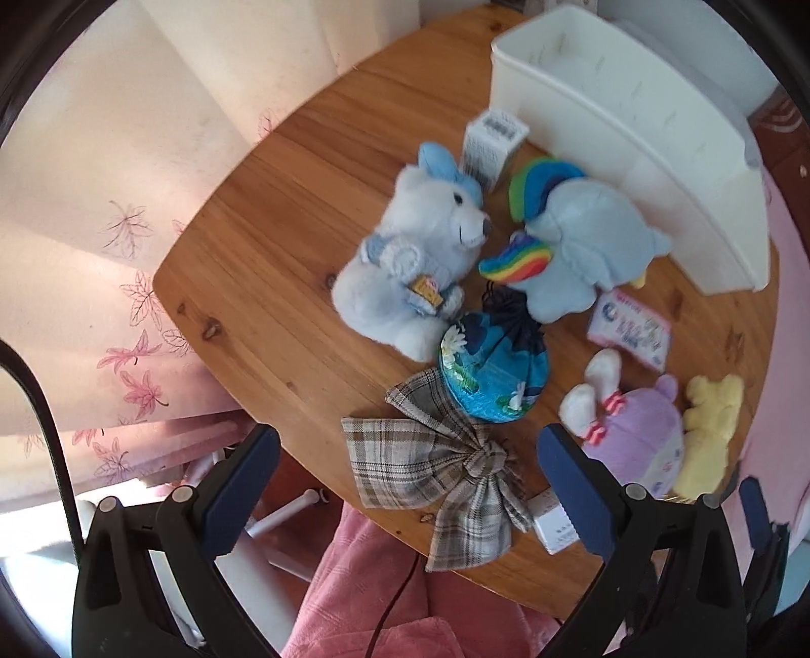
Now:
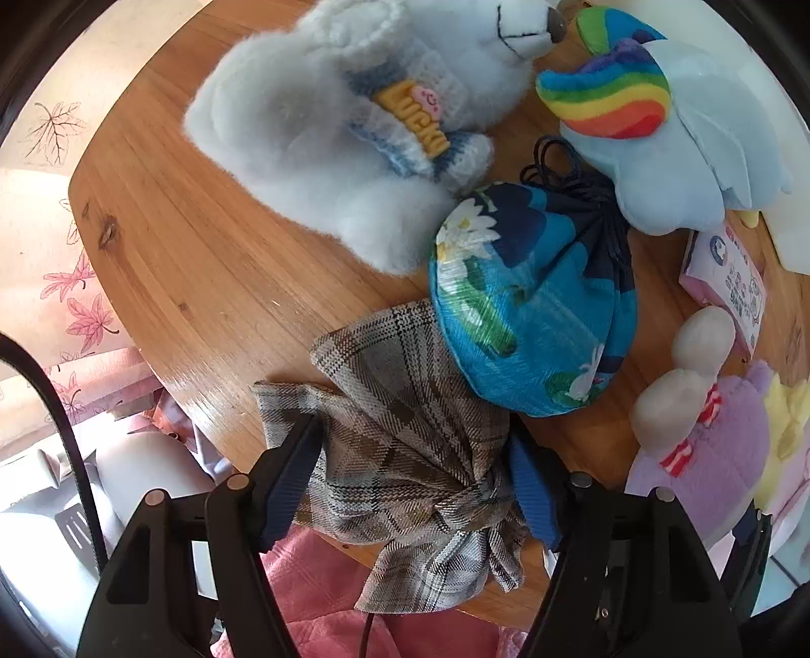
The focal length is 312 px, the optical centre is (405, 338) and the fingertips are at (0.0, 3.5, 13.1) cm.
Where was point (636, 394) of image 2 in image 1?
[560, 403]
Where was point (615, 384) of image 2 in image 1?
[545, 399]
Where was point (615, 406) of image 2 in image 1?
[547, 410]
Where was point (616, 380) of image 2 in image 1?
[545, 397]
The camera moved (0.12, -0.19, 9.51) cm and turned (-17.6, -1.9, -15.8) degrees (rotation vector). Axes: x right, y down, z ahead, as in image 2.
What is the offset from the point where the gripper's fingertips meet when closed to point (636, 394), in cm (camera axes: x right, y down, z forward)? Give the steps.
Match in image 1: (560, 403)
Lens distortion: too large to triangulate
Estimated depth: about 11.1 cm
Right of the camera: about 10.4 cm
Down from the camera: about 2.5 cm
Offset = (right, down, depth) - fingertips = (10.4, 2.5, 11.1) - (0.0, 3.5, 13.1) = (10.4, -1.0, -2.0) cm
Between the fingers? no
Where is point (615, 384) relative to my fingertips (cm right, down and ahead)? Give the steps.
Match in image 1: (545, 399)
Lens distortion: too large to triangulate
Estimated depth: about 11.3 cm
Right of the camera: about 9.2 cm
Down from the camera: about 2.0 cm
Offset = (right, down, depth) - fingertips = (9.2, 2.0, 11.3) - (0.0, 3.5, 13.1) = (9.2, -1.5, -1.8) cm
Between the fingers? no
